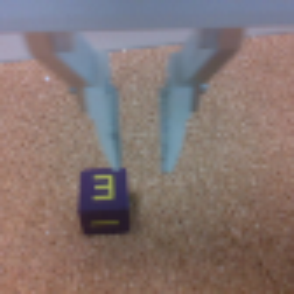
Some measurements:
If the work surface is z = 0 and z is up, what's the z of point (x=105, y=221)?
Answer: About 1.9 centimetres
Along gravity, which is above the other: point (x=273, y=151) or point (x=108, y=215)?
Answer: Point (x=108, y=215)
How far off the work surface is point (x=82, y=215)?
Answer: About 2.7 centimetres
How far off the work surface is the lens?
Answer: About 25.1 centimetres
